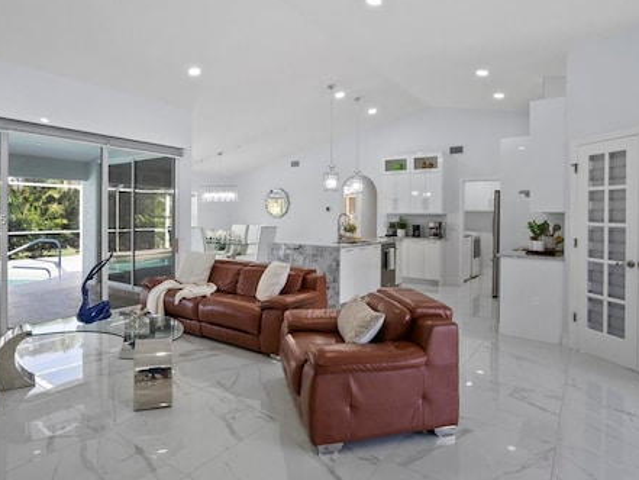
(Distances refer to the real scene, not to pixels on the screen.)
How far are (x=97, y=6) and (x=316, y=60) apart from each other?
2724mm

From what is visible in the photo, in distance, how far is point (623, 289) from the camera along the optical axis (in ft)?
13.9

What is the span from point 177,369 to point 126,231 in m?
2.86

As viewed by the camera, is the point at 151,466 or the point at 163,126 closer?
the point at 151,466

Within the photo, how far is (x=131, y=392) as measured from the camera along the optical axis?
3.23 metres

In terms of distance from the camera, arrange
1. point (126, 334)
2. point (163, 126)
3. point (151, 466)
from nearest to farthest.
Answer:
1. point (151, 466)
2. point (126, 334)
3. point (163, 126)

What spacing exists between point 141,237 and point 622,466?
5643 millimetres

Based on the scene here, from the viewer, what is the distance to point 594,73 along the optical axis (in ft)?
14.4

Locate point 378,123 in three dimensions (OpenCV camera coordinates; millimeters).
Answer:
(1208, -2425, 9324)

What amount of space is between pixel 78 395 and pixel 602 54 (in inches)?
210

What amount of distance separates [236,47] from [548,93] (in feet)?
12.4

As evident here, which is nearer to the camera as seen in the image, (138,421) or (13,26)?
(138,421)

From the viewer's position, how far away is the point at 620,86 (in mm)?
4159

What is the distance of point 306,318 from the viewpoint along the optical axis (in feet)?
11.4

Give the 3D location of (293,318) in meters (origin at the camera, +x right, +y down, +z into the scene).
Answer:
(-0.21, 0.60, 3.49)

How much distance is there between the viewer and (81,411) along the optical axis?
9.49 ft

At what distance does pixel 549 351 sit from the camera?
463cm

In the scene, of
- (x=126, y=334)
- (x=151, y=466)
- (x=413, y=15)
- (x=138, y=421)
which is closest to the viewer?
(x=151, y=466)

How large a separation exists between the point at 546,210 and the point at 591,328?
1.29 meters

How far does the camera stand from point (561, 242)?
5.35 m

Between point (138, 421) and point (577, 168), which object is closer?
point (138, 421)

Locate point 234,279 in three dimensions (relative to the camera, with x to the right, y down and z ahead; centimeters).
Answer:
(-99, 44, 505)

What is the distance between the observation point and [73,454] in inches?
94.0
